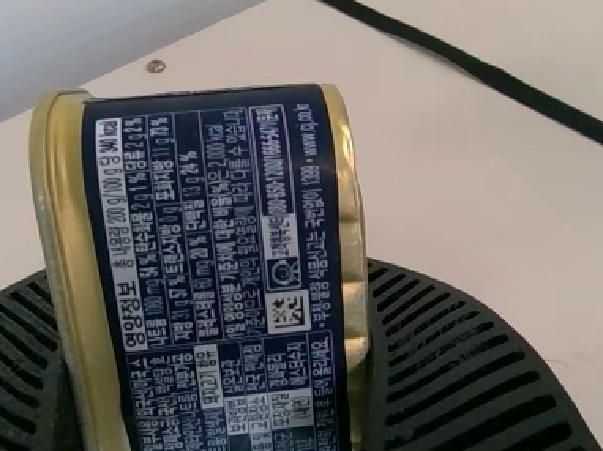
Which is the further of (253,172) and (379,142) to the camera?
(379,142)

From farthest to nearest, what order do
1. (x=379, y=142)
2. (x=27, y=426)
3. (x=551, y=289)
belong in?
(x=379, y=142) > (x=551, y=289) > (x=27, y=426)

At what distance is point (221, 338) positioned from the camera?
0.095 m

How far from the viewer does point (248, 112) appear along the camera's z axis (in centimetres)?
9.2

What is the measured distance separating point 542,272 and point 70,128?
312mm

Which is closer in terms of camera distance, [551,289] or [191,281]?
[191,281]

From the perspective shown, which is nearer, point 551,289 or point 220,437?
point 220,437

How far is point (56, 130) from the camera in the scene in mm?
88

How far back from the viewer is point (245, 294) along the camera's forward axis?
0.094 metres

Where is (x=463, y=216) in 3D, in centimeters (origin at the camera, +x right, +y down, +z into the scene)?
(9.7, -0.5, 37.5)

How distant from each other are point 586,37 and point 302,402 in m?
0.517

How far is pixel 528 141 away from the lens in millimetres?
426

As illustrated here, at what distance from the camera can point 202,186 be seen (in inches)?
3.59

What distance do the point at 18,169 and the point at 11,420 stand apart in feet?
1.104

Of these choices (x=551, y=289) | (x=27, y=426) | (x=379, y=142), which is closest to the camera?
(x=27, y=426)

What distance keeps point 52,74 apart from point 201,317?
0.444 meters

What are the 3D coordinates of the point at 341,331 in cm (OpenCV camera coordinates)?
(0.6, 1.7, 9.8)

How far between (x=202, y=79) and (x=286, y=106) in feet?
1.236

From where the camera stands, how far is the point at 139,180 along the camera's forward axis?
0.294 ft

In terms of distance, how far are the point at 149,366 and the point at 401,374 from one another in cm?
3.9

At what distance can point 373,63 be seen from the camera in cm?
47.8

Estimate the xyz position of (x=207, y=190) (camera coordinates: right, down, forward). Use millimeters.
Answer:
(-14, -5, 91)

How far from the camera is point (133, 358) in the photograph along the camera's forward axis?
93mm
